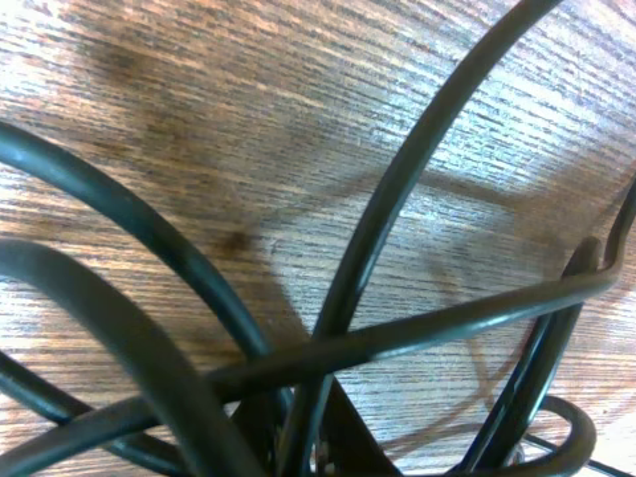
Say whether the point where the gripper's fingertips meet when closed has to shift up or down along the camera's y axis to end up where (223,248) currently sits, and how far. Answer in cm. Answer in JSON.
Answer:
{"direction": "up", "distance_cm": 3.2}

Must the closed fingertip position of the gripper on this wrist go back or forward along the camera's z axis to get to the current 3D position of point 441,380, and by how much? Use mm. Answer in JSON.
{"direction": "forward", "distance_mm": 28}

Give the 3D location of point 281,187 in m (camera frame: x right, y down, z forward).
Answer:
(-0.006, -0.009, 0.076)

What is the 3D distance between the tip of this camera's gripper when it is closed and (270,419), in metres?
0.020

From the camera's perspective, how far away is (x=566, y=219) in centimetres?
11.1

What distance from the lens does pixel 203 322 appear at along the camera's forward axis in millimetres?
82

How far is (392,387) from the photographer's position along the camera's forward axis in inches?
4.54

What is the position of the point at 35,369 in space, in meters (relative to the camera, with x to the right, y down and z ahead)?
(-0.050, 0.023, 0.073)

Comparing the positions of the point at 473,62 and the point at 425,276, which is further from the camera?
the point at 425,276

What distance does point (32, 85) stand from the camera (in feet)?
0.180

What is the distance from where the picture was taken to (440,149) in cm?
8.5

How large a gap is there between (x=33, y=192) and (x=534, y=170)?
0.322 ft

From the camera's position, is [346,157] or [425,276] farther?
[425,276]

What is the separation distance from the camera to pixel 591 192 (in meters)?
0.110

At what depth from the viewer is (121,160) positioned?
0.063 metres

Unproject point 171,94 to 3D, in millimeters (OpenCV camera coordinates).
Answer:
(-21, -21, 62)

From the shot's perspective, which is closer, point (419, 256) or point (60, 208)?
point (60, 208)

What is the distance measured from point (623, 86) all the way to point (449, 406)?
95 mm

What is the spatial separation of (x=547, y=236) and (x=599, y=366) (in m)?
0.079

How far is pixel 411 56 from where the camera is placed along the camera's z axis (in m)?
0.074

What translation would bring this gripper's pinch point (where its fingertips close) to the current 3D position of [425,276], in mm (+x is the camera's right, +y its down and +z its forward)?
(29, -25, 5)

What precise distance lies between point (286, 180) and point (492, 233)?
5.5 centimetres

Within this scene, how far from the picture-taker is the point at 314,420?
70 mm

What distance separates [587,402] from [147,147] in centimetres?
18.2

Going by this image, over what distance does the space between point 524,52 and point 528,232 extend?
0.144ft
